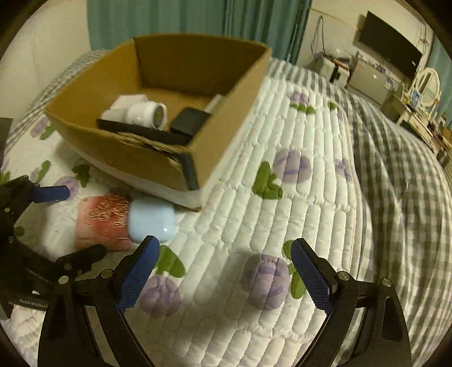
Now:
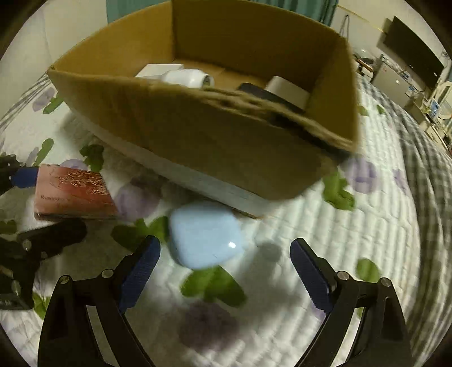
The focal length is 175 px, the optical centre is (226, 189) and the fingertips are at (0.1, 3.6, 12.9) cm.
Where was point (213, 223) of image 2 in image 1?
[151, 214]
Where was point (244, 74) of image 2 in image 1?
[197, 96]
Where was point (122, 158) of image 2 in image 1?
[102, 173]
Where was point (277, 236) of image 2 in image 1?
[212, 224]
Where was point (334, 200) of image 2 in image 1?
[262, 191]
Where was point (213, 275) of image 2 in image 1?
[163, 254]
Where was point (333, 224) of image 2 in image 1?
[260, 212]
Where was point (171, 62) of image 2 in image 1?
[137, 92]
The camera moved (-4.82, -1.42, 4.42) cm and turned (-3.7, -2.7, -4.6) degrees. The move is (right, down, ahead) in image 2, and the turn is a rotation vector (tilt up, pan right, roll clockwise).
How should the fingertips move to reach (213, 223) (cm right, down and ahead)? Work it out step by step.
In image 1: (151, 214)
Lens distortion: too large to triangulate
Depth by eye ≈ 11.5 cm
Right of the camera = (x − centre x) × depth / focal length = (213 − 226) × 11.5 / 175 = -0.9 cm
Down from the camera = (y − centre y) × depth / focal length = (223 − 189) × 11.5 / 175 = 2.2 cm
Offset = (right, down, depth) − fingertips = (-0.9, 2.2, 11.5) − (0.1, 3.6, 12.9) = (-1.0, -1.4, -1.4) cm
Between the fingers? maybe
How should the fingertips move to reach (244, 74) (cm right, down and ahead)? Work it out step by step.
In image 1: (197, 96)
Lens distortion: too large to triangulate
Depth by eye ≈ 19.4 cm
Right of the camera ≈ 2.5 cm
Down from the camera ≈ -15.2 cm
Offset = (right, down, depth) − fingertips = (2.5, -15.2, 19.4) − (0.1, 3.6, 12.9) = (2.4, -18.8, 6.5) cm
Between the fingers? no
